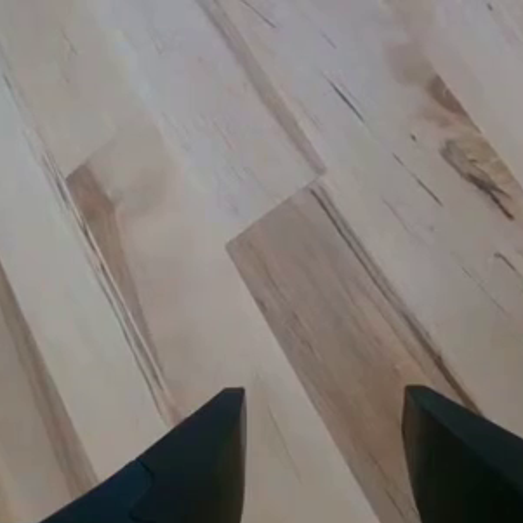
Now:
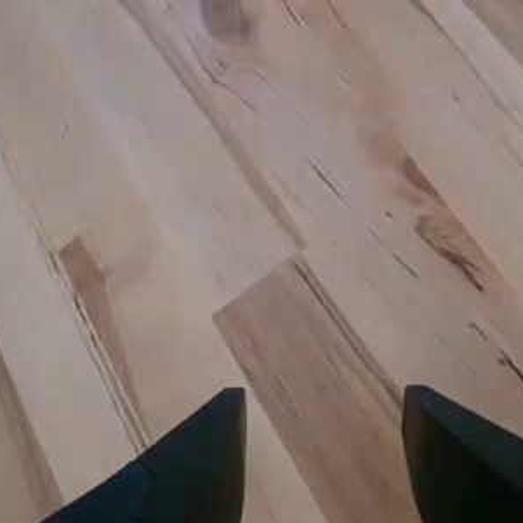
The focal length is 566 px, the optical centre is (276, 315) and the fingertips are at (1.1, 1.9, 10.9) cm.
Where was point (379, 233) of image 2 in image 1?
[402, 158]
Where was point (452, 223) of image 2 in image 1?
[481, 146]
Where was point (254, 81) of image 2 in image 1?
out of view
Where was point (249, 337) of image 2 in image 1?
[263, 268]
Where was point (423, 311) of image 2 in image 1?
[447, 241]
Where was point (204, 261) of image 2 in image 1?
[217, 189]
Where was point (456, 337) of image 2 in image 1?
[481, 268]
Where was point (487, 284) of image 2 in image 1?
[516, 211]
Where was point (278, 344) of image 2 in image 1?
[294, 275]
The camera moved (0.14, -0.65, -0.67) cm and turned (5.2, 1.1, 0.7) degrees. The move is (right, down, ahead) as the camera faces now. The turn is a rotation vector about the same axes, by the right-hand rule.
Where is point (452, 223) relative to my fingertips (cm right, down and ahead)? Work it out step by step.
In image 1: (481, 146)
Lens distortion: small
With the camera's turn undone = (481, 146) rotated by (-5.2, -1.1, -0.7) degrees = (463, 199)
Parallax in y = 199 − 223 = -24 px
Pixels from centre = 199 − 315 = -116 px
Depth = (focal length × move down − pixels from centre × move ahead) / parallax = (566 × (-0.65) − (-116) × (-0.67)) / (-24) = (-367.9 − 77.72) / (-24) = -445.62 / (-24) = 18.6 cm
Right of the camera = (x − centre x) × depth / focal length = (452 − 276) × 18.6 / 566 = 5.8 cm
Down from the camera = (y − centre y) × depth / focal length = (223 − 315) × 18.6 / 566 = -3.0 cm
Offset = (right, down, depth) − fingertips = (5.8, -3.0, 18.6) − (1.1, 1.9, 10.9) = (4.7, -4.9, 7.7) cm
Between the fingers? no
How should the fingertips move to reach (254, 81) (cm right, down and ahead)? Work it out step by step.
In image 1: out of view, so can't triangulate
Estimated depth ≈ 21.1 cm
Right of the camera = (x − centre x) × depth / focal length = (254 − 276) × 21.1 / 566 = -0.8 cm
Down from the camera = (y − centre y) × depth / focal length = (81 − 315) × 21.1 / 566 = -8.7 cm
Offset = (right, down, depth) − fingertips = (-0.8, -8.7, 21.1) − (1.1, 1.9, 10.9) = (-1.9, -10.6, 10.2) cm
Between the fingers? no
